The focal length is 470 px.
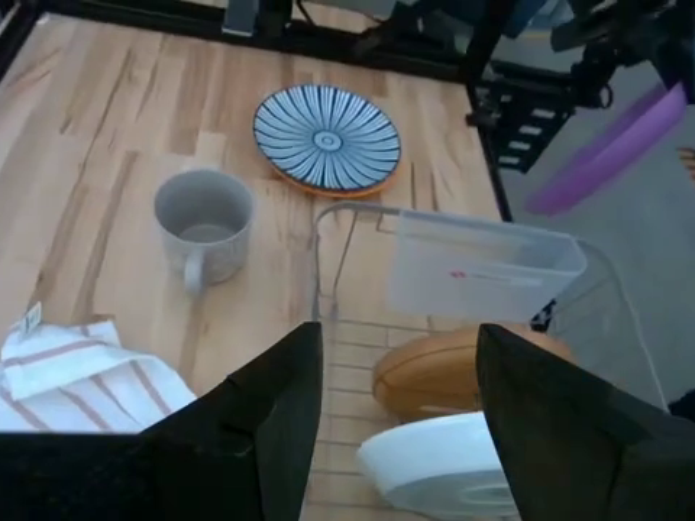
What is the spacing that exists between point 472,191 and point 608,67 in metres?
0.408

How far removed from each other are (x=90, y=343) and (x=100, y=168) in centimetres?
28.8

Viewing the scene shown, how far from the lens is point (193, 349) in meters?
0.499

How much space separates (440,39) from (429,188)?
37.8 centimetres

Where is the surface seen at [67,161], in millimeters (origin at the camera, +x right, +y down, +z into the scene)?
(-364, -129, 600)

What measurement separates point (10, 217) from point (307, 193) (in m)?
0.361

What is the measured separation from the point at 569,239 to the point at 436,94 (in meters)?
0.465

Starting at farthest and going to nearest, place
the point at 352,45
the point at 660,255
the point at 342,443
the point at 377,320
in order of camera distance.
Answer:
the point at 660,255
the point at 352,45
the point at 377,320
the point at 342,443

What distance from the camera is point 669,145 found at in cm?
216.6

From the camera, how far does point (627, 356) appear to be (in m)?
0.445

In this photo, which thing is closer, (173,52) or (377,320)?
(377,320)

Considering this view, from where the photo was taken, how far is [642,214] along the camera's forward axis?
1.848 meters

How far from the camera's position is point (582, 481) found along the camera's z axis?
6.3 centimetres

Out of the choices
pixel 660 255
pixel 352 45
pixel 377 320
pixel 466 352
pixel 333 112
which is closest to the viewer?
pixel 466 352

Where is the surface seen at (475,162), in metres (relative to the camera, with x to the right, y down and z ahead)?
(0.211, -0.161, 0.775)

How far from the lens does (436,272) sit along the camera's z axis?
459mm

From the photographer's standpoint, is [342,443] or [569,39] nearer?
[569,39]

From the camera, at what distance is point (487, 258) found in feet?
1.685

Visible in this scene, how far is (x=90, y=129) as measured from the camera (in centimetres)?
63.8

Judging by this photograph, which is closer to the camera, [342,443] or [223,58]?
[342,443]

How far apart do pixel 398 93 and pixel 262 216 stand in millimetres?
382

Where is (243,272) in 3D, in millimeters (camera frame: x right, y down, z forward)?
(-125, 15, 565)

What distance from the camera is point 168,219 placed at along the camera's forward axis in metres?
0.517
